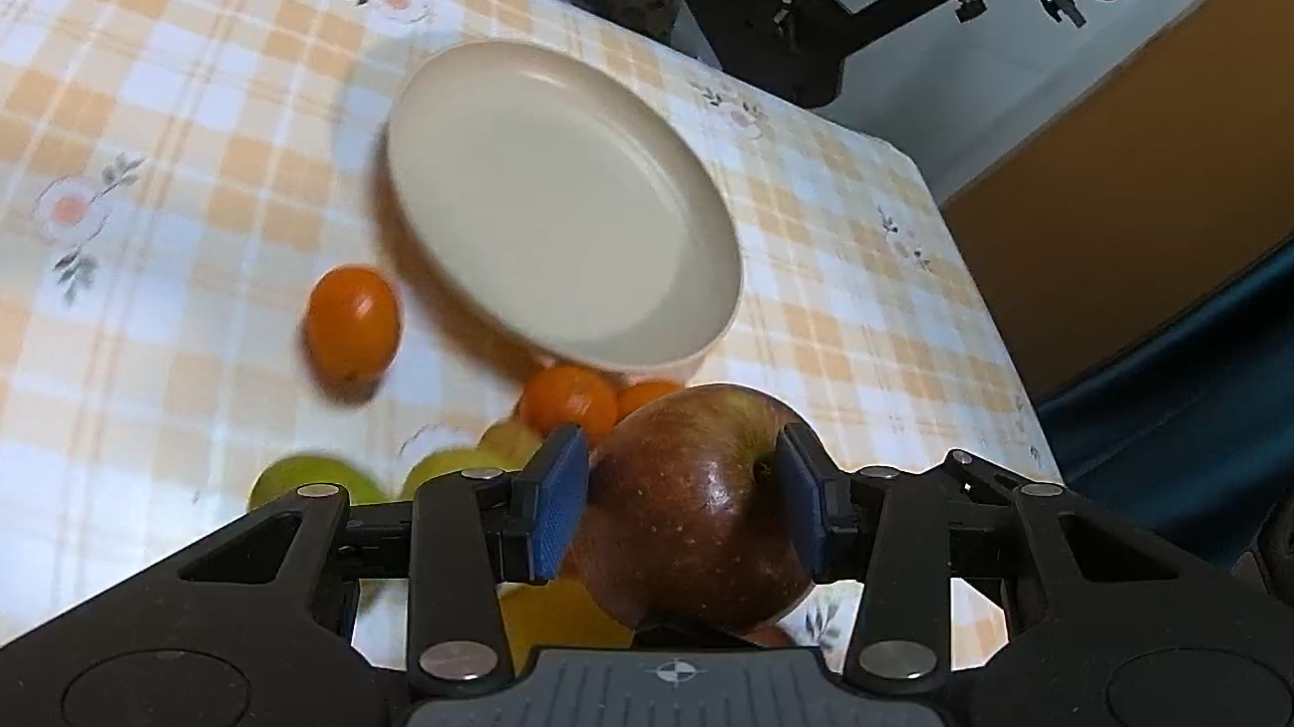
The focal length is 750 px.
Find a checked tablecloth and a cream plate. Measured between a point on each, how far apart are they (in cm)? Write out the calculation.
Checked tablecloth: pixel (96, 90), depth ≈ 23.3 cm
Cream plate: pixel (455, 110), depth ≈ 34.3 cm
Gap across the image ≈ 13.4 cm
Depth gap = 34.3 − 23.3 = 11.0 cm
Straight-line distance = √(gap across the image² + depth gap²) = √(13.4² + 11.0²) = 17.3 cm
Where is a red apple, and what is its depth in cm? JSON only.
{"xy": [694, 513], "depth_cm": 14.2}
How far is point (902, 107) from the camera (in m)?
1.48
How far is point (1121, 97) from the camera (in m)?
0.78
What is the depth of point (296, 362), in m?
0.24
